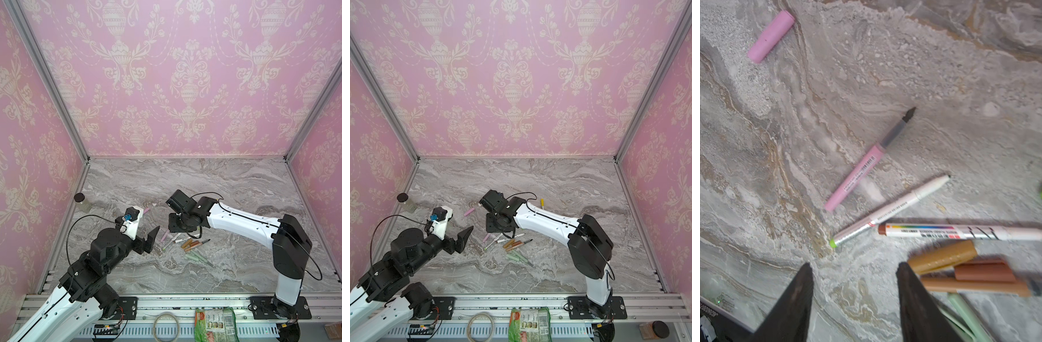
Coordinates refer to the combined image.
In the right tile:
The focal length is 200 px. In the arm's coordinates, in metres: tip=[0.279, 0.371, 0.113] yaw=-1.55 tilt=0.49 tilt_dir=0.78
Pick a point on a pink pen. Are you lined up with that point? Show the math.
Pink pen: pixel (857, 175)
Spot straight below the gripper: (886, 209)
Error right in the picture ≈ -0.027 m
Error up in the picture ≈ 0.028 m
Picture right, in the arm's axes = (cos(yaw), sin(yaw)) = (cos(-1.55), sin(-1.55)) = (0.021, -1.000)
Picture up, in the arm's axes = (-sin(yaw), cos(yaw)) = (1.000, 0.021)
Move = error right × picture right + error up × picture up = -0.027 × (0.021, -1.000) + 0.028 × (1.000, 0.021) = (0.027, 0.028) m
Goal = tip + move = (0.279, 0.371) + (0.027, 0.028) = (0.306, 0.399) m
Length of the move = √(0.027² + 0.028²) = 0.039 m
Lined up (within 0.02 m)? 0.039 ≥ 0.02, so no
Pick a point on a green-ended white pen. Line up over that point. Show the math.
Green-ended white pen: pixel (890, 209)
Spot straight below the gripper: (886, 209)
Error right in the picture ≈ 0.004 m
Error up in the picture ≈ 0.001 m
Picture right, in the arm's axes = (cos(yaw), sin(yaw)) = (cos(-1.55), sin(-1.55)) = (0.021, -1.000)
Picture up, in the arm's axes = (-sin(yaw), cos(yaw)) = (1.000, 0.021)
Move = error right × picture right + error up × picture up = 0.004 × (0.021, -1.000) + 0.001 × (1.000, 0.021) = (0.001, -0.004) m
Goal = tip + move = (0.279, 0.371) + (0.001, -0.004) = (0.280, 0.367) m
Length of the move = √(0.001² + (-0.004)²) = 0.004 m
Lined up before the move (within 0.02 m)? 0.004 < 0.02, so yes
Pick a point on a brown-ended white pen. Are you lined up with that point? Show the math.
Brown-ended white pen: pixel (966, 232)
Spot straight below the gripper: (886, 209)
Error right in the picture ≈ 0.065 m
Error up in the picture ≈ -0.010 m
Picture right, in the arm's axes = (cos(yaw), sin(yaw)) = (cos(-1.55), sin(-1.55)) = (0.021, -1.000)
Picture up, in the arm's axes = (-sin(yaw), cos(yaw)) = (1.000, 0.021)
Move = error right × picture right + error up × picture up = 0.065 × (0.021, -1.000) + (-0.010) × (1.000, 0.021) = (-0.009, -0.065) m
Goal = tip + move = (0.279, 0.371) + (-0.009, -0.065) = (0.270, 0.306) m
Length of the move = √((-0.009)² + (-0.065)²) = 0.066 m
Lined up (within 0.02 m)? 0.066 ≥ 0.02, so no
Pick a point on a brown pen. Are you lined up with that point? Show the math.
Brown pen: pixel (997, 287)
Spot straight below the gripper: (886, 209)
Error right in the picture ≈ 0.088 m
Error up in the picture ≈ -0.049 m
Picture right, in the arm's axes = (cos(yaw), sin(yaw)) = (cos(-1.55), sin(-1.55)) = (0.021, -1.000)
Picture up, in the arm's axes = (-sin(yaw), cos(yaw)) = (1.000, 0.021)
Move = error right × picture right + error up × picture up = 0.088 × (0.021, -1.000) + (-0.049) × (1.000, 0.021) = (-0.047, -0.089) m
Goal = tip + move = (0.279, 0.371) + (-0.047, -0.089) = (0.232, 0.282) m
Length of the move = √((-0.047)² + (-0.089)²) = 0.101 m
Lined up (within 0.02 m)? 0.101 ≥ 0.02, so no
